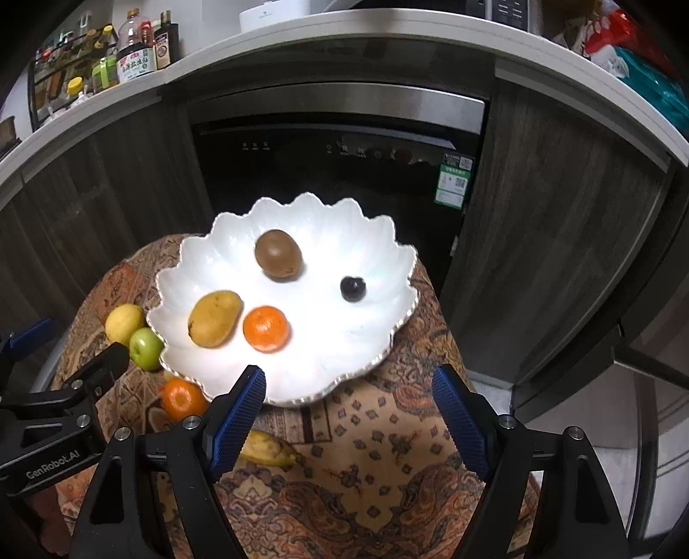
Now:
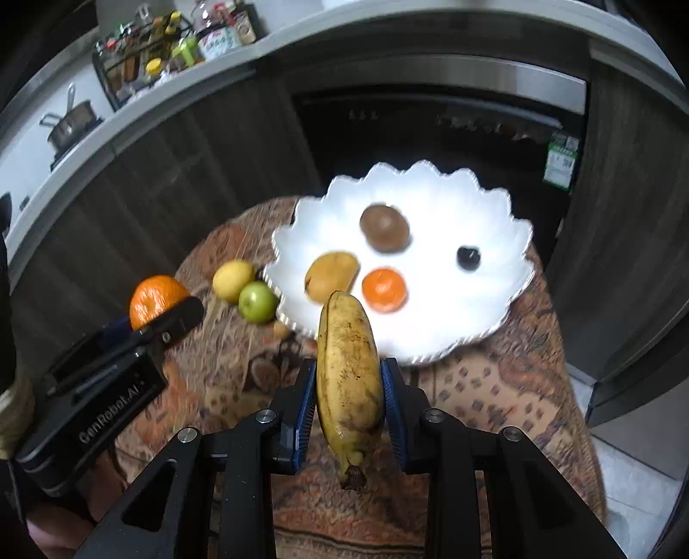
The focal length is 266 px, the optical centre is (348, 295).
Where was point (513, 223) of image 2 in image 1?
[397, 250]
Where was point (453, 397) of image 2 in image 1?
[349, 431]
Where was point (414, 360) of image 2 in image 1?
[293, 402]
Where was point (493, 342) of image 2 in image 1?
[384, 371]
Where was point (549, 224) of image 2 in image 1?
[442, 244]
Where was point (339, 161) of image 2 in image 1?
[231, 194]
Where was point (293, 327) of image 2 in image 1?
[176, 375]
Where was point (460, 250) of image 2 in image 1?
[343, 280]
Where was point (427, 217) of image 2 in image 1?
[311, 250]
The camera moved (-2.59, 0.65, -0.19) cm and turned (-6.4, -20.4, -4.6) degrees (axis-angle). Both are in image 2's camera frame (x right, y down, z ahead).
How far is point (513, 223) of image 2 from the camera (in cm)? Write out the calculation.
Match in image 1: (397, 250)
Lens distortion: too large to triangulate
Depth by eye ≈ 24.0 cm
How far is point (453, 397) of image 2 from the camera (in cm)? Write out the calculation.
Match in image 1: (349, 431)
Lens distortion: too large to triangulate
Depth by eye ≈ 21.2 cm
